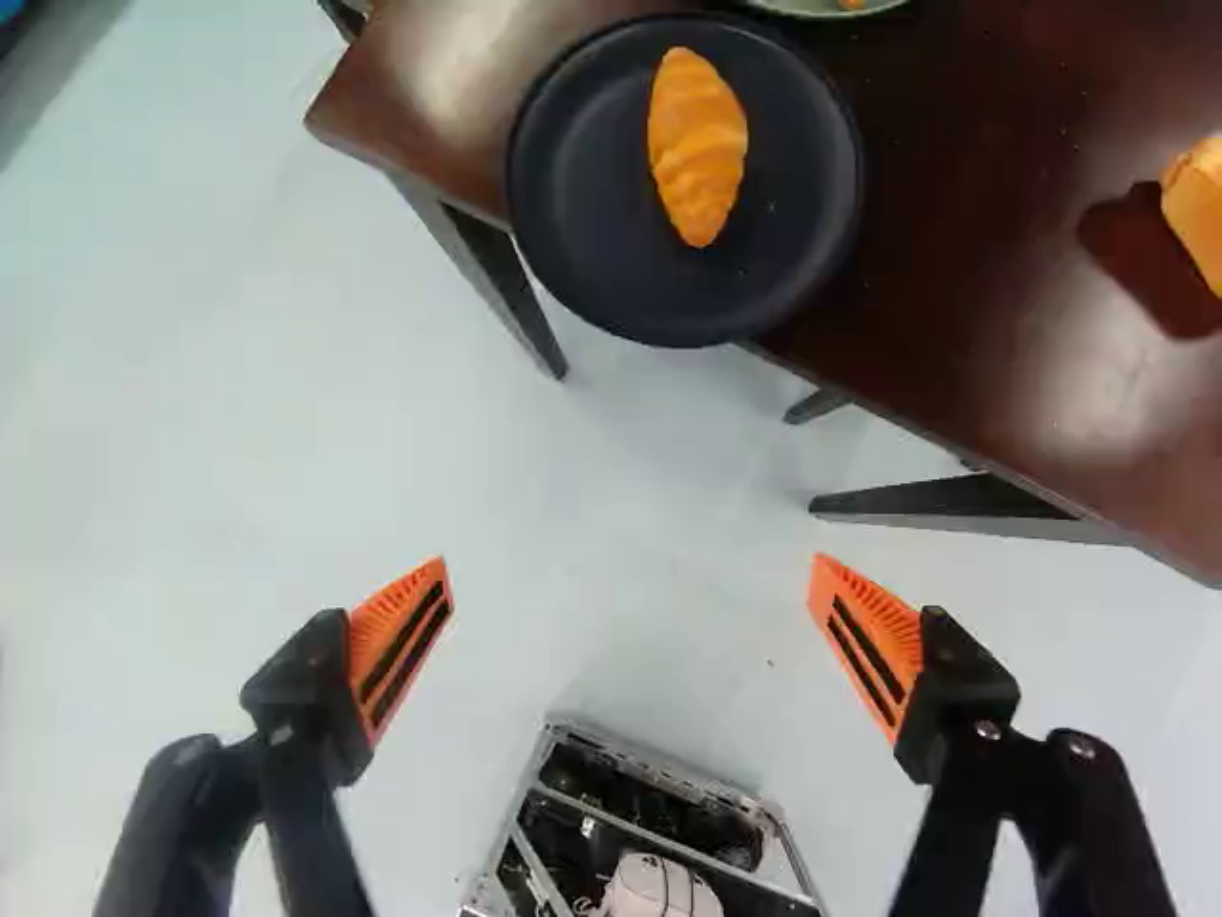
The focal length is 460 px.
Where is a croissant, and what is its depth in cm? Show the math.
Pixel: (697, 149)
Edge pixels: (696, 52), (696, 247)
Size in pixels = 247 - 52 = 195 px
Physical size: about 13.3 cm
Depth = focal length * physical size / size in pixels = 460 * 13.3 / 195 = 31.4 cm
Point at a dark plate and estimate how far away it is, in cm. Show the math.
Pixel: (585, 239)
Edge pixels: (509, 202), (863, 158)
Size in pixels = sqrt((863 - 509)^2 + (202 - 158)^2) = 357 px
Physical size: about 25.2 cm
Depth = focal length * physical size / size in pixels = 460 * 25.2 / 357 = 32.5 cm
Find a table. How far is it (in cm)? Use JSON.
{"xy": [917, 285], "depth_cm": 33.1}
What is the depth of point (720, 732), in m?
0.998
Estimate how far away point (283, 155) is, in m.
1.126
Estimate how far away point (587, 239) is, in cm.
33.4
